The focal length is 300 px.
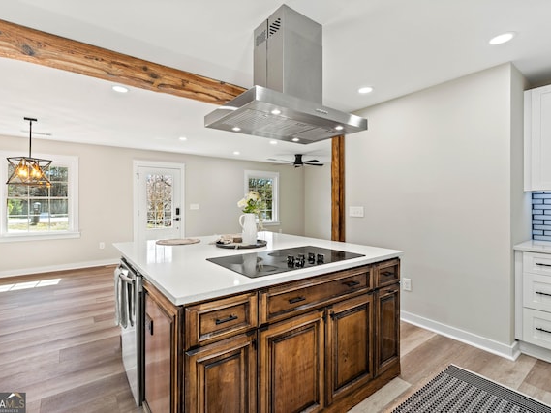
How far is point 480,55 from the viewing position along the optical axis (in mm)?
2318

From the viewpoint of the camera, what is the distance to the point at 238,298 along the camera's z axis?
1.34m

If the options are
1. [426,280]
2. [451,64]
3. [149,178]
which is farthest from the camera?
[149,178]

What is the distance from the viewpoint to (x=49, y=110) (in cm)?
352

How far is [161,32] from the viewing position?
6.67ft

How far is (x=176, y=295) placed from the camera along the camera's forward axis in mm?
1170

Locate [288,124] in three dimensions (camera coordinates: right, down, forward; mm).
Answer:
(83, -548, 1970)

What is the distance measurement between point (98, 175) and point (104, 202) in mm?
528

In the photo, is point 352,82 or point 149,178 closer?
point 352,82

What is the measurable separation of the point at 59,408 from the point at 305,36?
280cm

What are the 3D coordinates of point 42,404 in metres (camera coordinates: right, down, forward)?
(-1.47, 1.25, 1.86)

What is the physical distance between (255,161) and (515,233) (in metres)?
5.97

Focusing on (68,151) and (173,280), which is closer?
(173,280)

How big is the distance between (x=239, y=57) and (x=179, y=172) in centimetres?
462

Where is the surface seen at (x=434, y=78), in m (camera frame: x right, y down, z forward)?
(1.46, -1.17, 2.72)

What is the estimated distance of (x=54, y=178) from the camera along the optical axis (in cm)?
530

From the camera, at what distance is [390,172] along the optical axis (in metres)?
3.23

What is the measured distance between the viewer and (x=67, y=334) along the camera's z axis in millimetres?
2823

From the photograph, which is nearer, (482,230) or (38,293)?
(482,230)

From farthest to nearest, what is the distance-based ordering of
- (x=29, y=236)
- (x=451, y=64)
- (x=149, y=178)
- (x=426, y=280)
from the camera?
(x=149, y=178) > (x=29, y=236) > (x=426, y=280) > (x=451, y=64)

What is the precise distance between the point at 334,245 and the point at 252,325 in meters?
1.25

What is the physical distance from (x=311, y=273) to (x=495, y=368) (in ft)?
6.09

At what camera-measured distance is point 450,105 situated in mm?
2763
